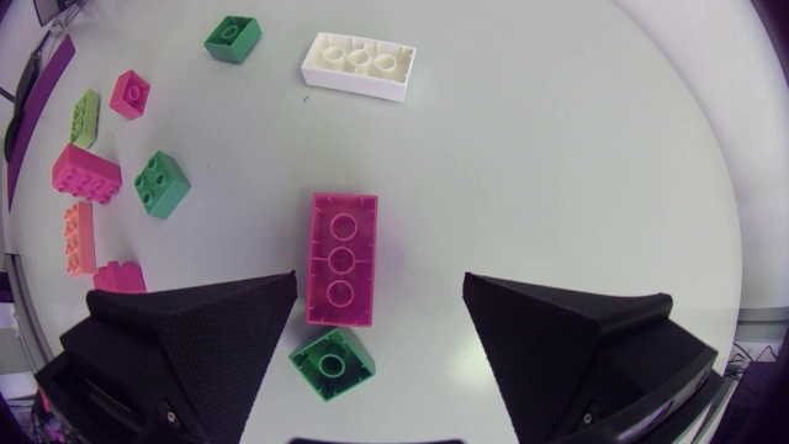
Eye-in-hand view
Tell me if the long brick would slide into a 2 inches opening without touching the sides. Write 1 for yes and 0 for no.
1
